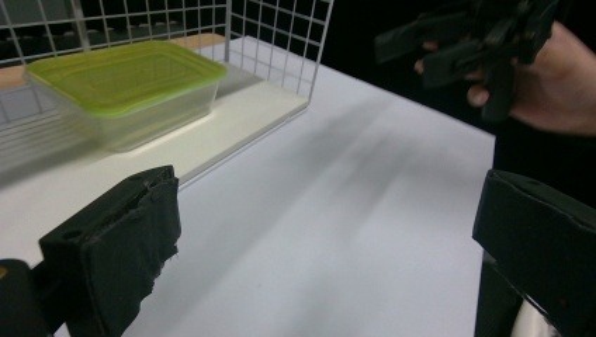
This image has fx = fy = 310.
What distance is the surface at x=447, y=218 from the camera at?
It's about 30.8 centimeters away.
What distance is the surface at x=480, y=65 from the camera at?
It's about 21.7 centimeters away.
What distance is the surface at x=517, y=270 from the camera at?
It's about 7.6 centimeters away.
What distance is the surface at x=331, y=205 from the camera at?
It's about 29.0 centimeters away.
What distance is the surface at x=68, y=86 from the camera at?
It's about 24.6 centimeters away.
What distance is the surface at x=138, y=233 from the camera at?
It's about 6.8 centimeters away.
